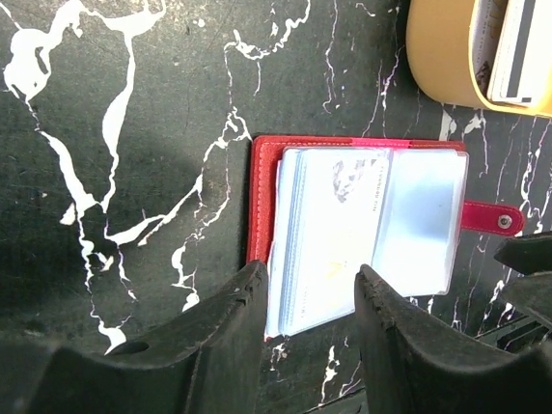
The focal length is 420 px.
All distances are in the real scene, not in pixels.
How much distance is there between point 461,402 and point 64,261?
0.145m

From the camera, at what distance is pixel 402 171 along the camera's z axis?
8.93 inches

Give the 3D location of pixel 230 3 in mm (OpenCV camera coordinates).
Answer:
(-17, -76, 160)

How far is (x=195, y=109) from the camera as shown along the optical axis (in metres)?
0.165

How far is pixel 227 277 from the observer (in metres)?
0.195

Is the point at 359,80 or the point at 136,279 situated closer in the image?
the point at 136,279

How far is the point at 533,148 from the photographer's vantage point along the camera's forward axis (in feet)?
1.083

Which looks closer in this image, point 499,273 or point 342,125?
point 342,125

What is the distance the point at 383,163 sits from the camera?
21.3 centimetres

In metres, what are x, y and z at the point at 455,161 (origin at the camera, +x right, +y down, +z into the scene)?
(0.107, -0.027, 0.241)

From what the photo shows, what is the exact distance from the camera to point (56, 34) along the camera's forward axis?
0.441ft

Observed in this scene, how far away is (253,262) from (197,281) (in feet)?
0.175

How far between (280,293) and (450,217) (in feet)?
0.411

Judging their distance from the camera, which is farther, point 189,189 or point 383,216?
point 383,216

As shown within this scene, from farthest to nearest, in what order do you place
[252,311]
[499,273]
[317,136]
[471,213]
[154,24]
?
[499,273] → [471,213] → [317,136] → [154,24] → [252,311]

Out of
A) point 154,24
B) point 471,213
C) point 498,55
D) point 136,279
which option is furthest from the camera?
point 471,213

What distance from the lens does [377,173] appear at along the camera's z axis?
0.700 feet

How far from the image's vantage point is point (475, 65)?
0.233m

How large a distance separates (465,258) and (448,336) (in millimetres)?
266

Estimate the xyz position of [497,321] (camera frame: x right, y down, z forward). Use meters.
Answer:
(0.220, 0.114, 0.390)

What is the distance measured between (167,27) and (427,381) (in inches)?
5.62

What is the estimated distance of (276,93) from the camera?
0.597ft

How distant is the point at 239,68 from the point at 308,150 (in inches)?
1.74
